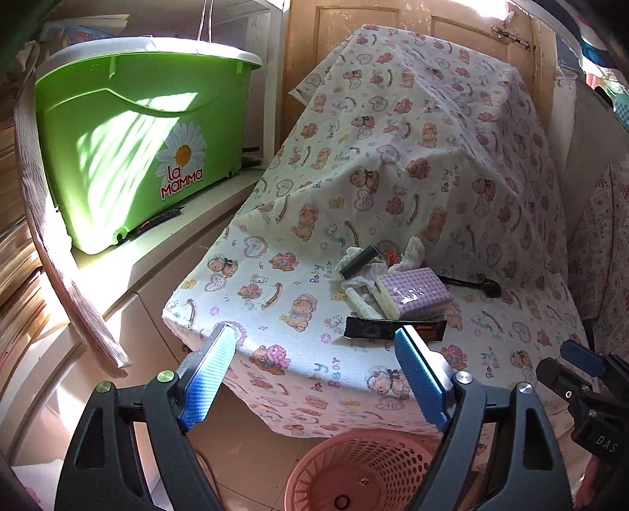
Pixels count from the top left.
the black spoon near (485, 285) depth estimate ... 10.5 inches
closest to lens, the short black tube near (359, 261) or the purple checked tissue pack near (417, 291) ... The purple checked tissue pack
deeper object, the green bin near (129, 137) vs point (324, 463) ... Point (324, 463)
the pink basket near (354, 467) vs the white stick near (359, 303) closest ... The white stick
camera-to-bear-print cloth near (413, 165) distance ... 10.6 inches
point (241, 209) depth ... 14.9 inches
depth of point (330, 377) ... 6.9 inches
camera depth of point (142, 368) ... 10.6 inches
